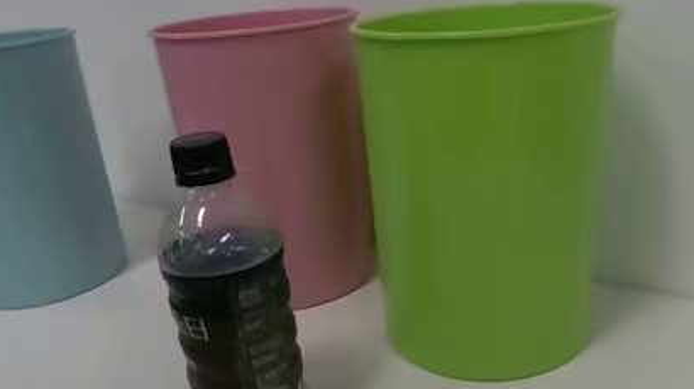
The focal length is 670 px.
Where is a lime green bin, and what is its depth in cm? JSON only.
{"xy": [488, 190], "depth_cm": 37.9}
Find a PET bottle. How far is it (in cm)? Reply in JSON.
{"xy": [236, 303], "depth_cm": 35.3}
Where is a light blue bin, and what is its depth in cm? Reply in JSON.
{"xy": [29, 163], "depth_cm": 55.0}
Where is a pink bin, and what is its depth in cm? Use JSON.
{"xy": [276, 149], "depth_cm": 49.2}
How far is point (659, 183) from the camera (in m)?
0.497
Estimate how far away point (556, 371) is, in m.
0.445
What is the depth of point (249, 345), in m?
0.367
